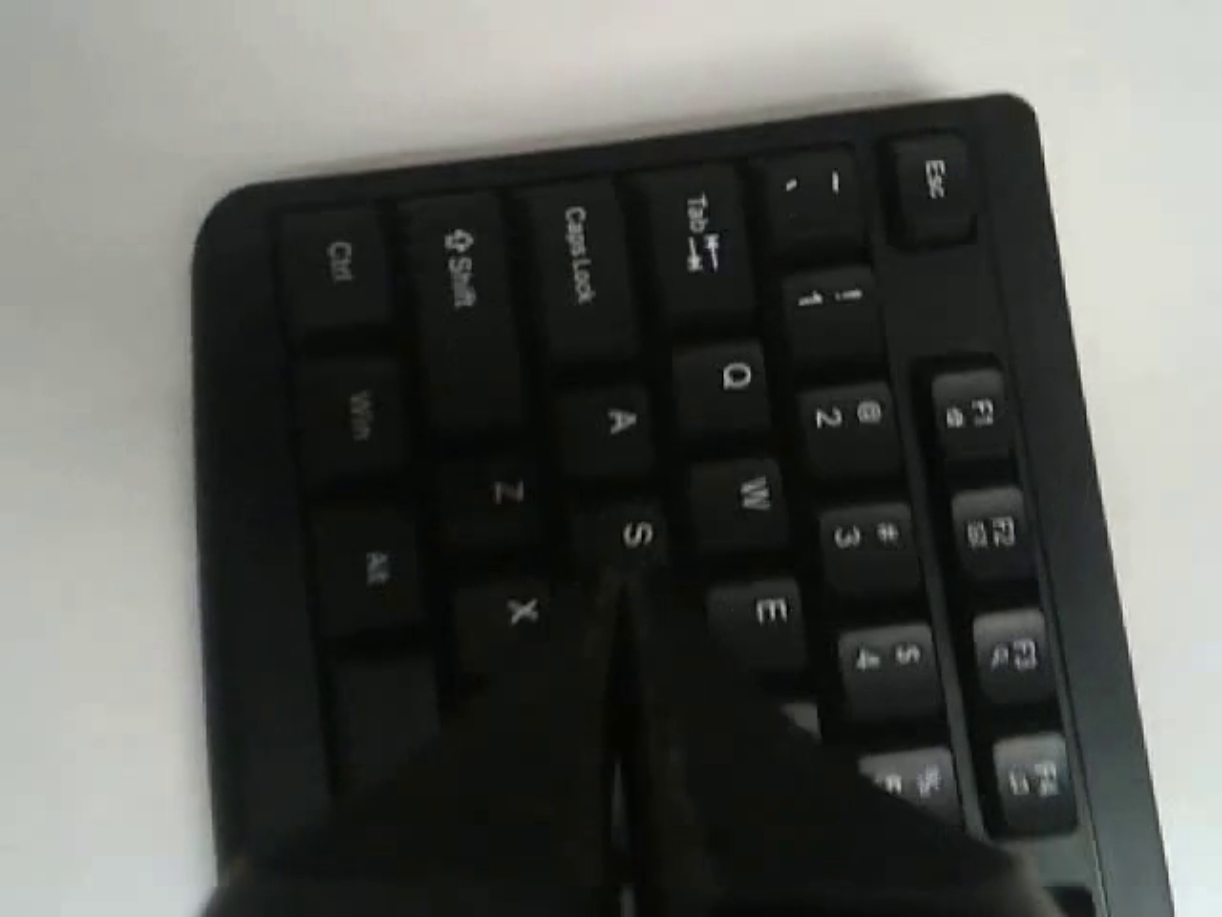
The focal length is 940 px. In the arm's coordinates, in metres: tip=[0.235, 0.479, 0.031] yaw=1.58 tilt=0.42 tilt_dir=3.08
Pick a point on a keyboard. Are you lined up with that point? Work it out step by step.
Keyboard: pixel (760, 358)
Where the gripper would land: (611, 649)
Error right in the picture ≈ 0.022 m
Error up in the picture ≈ 0.045 m
Picture right, in the arm's axes = (cos(yaw), sin(yaw)) = (cos(1.58), sin(1.58)) = (-0.009, 1.000)
Picture up, in the arm's axes = (-sin(yaw), cos(yaw)) = (-1.000, -0.009)
Move = error right × picture right + error up × picture up = 0.022 × (-0.009, 1.000) + 0.045 × (-1.000, -0.009) = (-0.045, 0.022) m
New position = tip + move = (0.235, 0.479) + (-0.045, 0.022) = (0.190, 0.501) m
Distance to move = √((-0.045)² + 0.022²) = 0.050 m
Lined up (within 0.02 m)? 0.050 ≥ 0.02, so no
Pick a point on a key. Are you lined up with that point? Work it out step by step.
Key: pixel (468, 354)
Where the gripper would land: (611, 649)
Error right in the picture ≈ -0.024 m
Error up in the picture ≈ 0.045 m
Picture right, in the arm's axes = (cos(yaw), sin(yaw)) = (cos(1.58), sin(1.58)) = (-0.009, 1.000)
Picture up, in the arm's axes = (-sin(yaw), cos(yaw)) = (-1.000, -0.009)
Move = error right × picture right + error up × picture up = -0.024 × (-0.009, 1.000) + 0.045 × (-1.000, -0.009) = (-0.045, -0.024) m
New position = tip + move = (0.235, 0.479) + (-0.045, -0.024) = (0.190, 0.455) m
Distance to move = √((-0.045)² + (-0.024)²) = 0.051 m
Lined up (within 0.02 m)? 0.051 ≥ 0.02, so no
